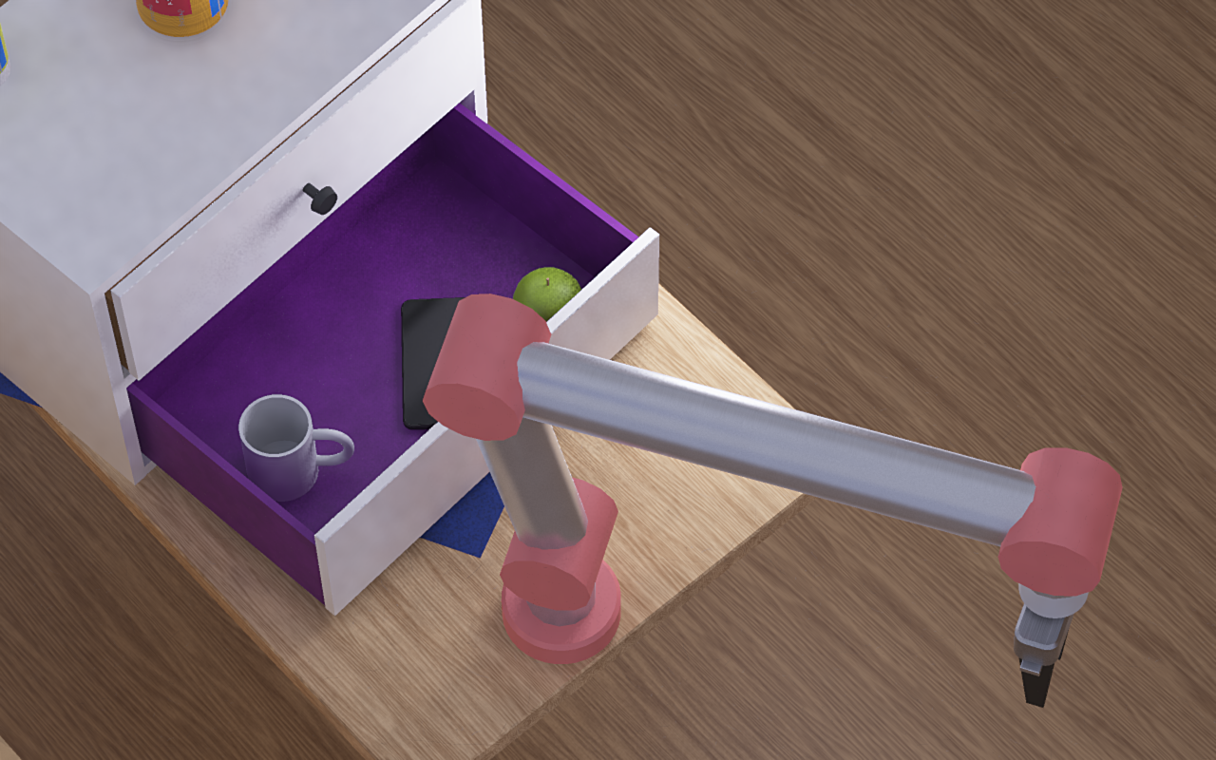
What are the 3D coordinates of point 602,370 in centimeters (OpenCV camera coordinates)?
(-0.4, -0.8, 285.8)

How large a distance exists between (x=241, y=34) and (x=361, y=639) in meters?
0.56

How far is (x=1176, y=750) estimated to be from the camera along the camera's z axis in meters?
3.83

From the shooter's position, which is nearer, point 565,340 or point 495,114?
point 565,340

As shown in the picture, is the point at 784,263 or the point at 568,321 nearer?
the point at 568,321

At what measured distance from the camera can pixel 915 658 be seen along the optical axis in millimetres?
3891

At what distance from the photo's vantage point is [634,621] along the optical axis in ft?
10.56

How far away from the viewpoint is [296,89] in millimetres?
3133

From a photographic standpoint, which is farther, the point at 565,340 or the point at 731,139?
the point at 731,139

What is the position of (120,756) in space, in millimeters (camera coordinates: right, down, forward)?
(-534, 413, 3833)

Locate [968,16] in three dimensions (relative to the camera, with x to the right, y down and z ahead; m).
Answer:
(0.450, -0.453, 4.364)

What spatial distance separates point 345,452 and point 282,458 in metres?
0.07

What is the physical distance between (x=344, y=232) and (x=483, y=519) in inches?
13.40

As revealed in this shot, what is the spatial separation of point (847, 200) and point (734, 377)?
90.2cm

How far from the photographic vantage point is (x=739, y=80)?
14.152ft

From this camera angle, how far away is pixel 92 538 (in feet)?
13.05

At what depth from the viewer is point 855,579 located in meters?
3.94

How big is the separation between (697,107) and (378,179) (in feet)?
3.13

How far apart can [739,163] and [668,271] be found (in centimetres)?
17.9

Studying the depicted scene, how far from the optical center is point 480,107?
133.24 inches

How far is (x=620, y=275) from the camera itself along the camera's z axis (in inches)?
127.76
